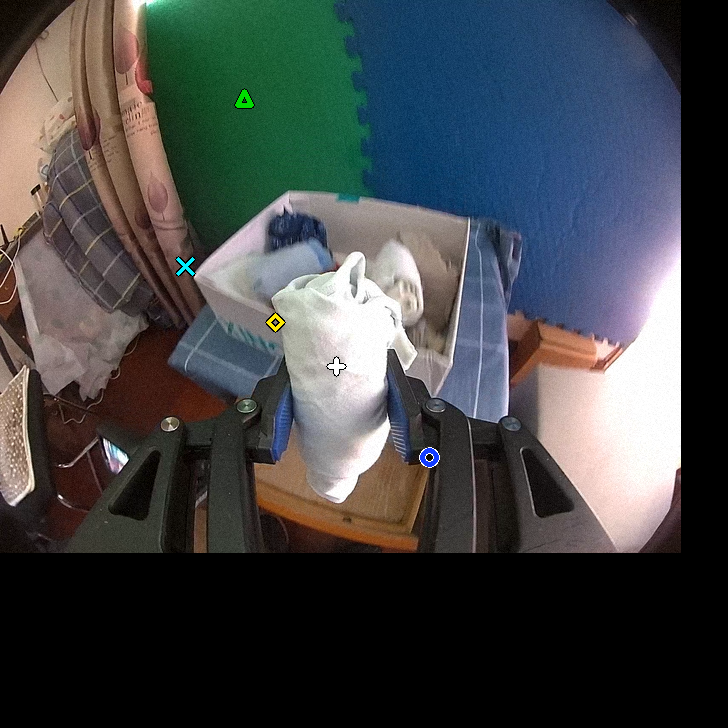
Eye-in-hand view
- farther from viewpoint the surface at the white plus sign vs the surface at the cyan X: surface at the cyan X
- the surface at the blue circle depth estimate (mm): 64
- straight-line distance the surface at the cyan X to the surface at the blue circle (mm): 676
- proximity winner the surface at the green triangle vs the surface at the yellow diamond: surface at the yellow diamond
